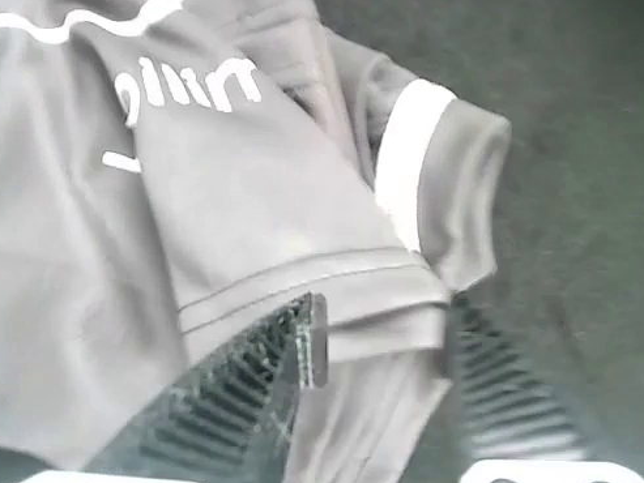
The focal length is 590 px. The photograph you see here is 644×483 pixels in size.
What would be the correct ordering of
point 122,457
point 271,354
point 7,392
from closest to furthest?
point 122,457, point 271,354, point 7,392

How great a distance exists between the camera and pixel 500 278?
20.6 cm

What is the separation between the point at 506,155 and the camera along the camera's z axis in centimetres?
20.4

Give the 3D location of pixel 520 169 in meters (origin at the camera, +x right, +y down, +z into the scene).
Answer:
(0.070, -0.025, 0.204)

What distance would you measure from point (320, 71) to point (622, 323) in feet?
0.448

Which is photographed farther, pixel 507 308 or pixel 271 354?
pixel 507 308

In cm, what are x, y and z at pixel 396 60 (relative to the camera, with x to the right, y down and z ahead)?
(2.6, -6.3, 20.3)

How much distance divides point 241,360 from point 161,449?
0.022 meters

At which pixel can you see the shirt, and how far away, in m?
(201, 202), 0.158 m

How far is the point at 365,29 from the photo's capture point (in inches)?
7.99

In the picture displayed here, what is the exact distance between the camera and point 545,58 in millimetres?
201

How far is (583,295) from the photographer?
8.15 inches

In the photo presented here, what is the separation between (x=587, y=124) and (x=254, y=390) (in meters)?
0.160

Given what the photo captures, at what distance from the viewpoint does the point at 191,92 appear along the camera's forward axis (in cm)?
16.8

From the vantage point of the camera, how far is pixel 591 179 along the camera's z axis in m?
0.204

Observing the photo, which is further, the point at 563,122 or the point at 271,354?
the point at 563,122

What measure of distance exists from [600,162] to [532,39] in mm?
49

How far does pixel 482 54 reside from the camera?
202mm
